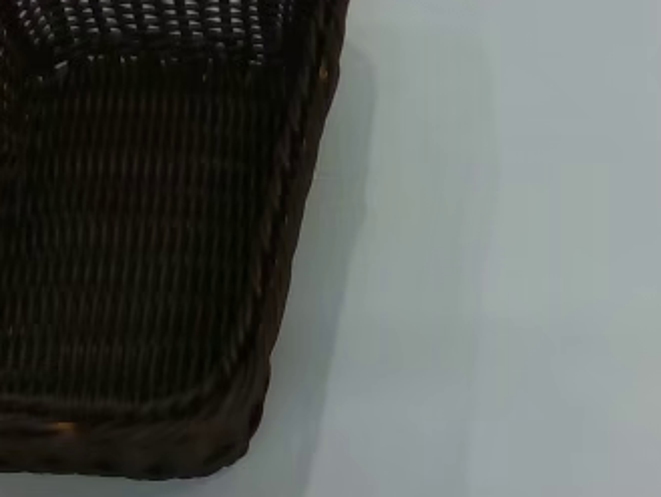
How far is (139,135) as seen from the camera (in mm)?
613

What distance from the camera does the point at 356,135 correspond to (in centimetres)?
60.5

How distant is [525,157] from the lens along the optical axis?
0.590 metres

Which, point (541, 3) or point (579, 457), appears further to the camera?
point (541, 3)

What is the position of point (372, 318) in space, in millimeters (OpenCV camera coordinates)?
(19, 31, 544)

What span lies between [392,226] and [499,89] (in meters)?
0.100

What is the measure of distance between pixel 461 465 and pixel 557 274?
104mm

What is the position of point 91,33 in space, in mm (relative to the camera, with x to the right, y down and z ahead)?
(-125, -113, 648)

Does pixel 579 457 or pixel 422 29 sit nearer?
pixel 579 457

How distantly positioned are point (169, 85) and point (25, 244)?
11.4cm

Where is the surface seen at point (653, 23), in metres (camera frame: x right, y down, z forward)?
(0.168, -0.117, 0.635)

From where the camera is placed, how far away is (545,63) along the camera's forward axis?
0.624 metres

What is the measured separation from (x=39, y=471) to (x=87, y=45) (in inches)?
9.58

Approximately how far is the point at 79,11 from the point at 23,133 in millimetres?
74

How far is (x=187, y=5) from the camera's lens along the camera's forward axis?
24.80 inches

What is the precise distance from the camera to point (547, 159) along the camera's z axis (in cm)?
58.8

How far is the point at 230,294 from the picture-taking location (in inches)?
21.86

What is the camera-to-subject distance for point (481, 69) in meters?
0.624

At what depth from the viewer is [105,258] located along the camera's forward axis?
571mm

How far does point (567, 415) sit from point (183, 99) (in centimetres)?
25.4
